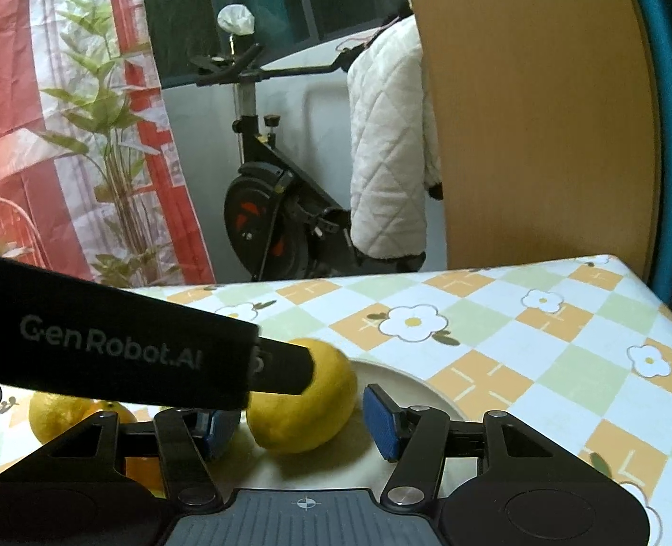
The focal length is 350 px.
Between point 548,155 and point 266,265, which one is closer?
point 548,155

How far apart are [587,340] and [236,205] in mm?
1283

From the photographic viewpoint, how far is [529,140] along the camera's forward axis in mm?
370

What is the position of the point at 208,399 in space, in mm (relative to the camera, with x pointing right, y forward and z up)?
(-27, 68, -27)

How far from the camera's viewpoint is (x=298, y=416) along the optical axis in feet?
0.501

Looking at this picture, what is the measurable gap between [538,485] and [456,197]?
1.538ft

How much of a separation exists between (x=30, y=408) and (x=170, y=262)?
942 millimetres

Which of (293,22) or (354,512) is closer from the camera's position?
(354,512)

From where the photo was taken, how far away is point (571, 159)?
0.344m

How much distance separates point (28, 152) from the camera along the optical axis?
65.1 cm

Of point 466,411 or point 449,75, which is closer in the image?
point 466,411

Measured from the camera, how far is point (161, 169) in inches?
38.46

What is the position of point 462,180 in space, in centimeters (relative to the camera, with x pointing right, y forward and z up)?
(17.5, 45.9, 13.0)

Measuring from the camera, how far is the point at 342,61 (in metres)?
0.849

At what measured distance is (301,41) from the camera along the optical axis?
1.285 m

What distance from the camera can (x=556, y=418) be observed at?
0.165 meters

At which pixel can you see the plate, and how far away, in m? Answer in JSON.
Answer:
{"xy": [414, 390], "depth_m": 0.177}

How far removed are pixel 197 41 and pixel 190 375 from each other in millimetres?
1848
